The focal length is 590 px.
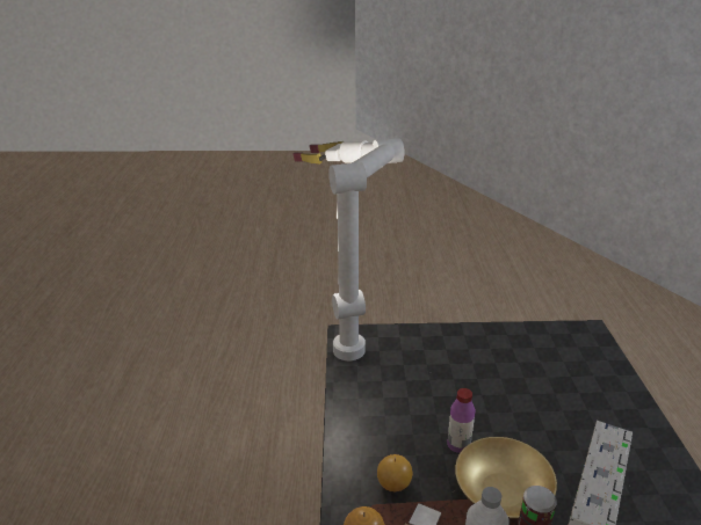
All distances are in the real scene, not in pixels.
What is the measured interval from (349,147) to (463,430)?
790 mm

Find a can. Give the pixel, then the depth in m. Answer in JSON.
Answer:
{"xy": [534, 522], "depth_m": 0.947}

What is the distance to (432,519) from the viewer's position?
1.068 metres

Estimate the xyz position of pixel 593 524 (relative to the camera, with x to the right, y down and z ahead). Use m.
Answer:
(0.309, 0.333, 0.732)

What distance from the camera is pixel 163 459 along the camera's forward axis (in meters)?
2.287

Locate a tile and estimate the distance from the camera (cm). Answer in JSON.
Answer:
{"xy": [425, 518], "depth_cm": 107.0}

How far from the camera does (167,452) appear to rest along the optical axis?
2.316 metres

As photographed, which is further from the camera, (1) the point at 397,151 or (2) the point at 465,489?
(1) the point at 397,151

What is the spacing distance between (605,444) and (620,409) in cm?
52.5

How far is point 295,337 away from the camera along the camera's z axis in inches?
115.83

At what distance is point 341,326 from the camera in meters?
1.446

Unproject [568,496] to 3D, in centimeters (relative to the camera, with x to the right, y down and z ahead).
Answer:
(41.8, 45.0, 111.0)

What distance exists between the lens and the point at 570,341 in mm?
1530

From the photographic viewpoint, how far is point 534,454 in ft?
3.774

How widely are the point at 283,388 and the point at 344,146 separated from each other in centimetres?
138.1

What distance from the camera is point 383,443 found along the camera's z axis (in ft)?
4.059

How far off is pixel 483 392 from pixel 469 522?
0.481m
